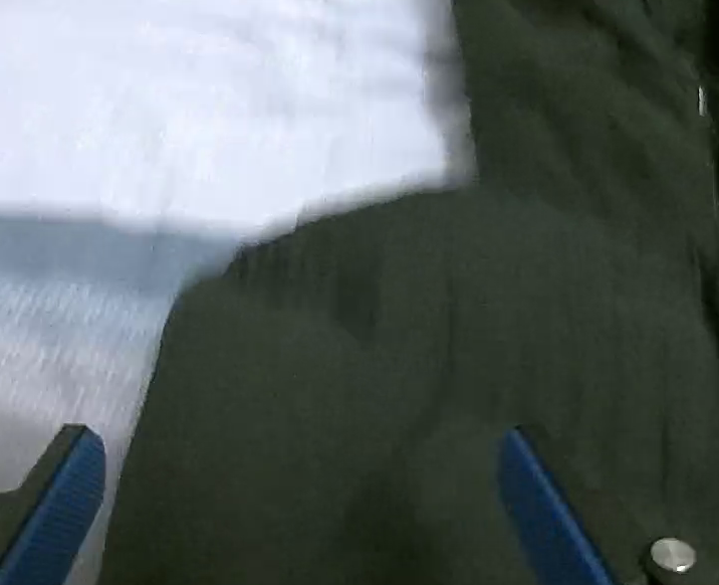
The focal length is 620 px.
The offset in depth of pixel (228,0) relative to pixel (241,389) is 19.2 centimetres.
Along the optical axis, pixel (264,83) is offset behind pixel (467,431) by 14.6 centimetres.
In this image, the depth of the bed at pixel (9,69) is roughly 33.3 centimetres.
In this image, the depth of the large dark green hooded jacket at pixel (563,290) is roughly 24.6 centimetres.
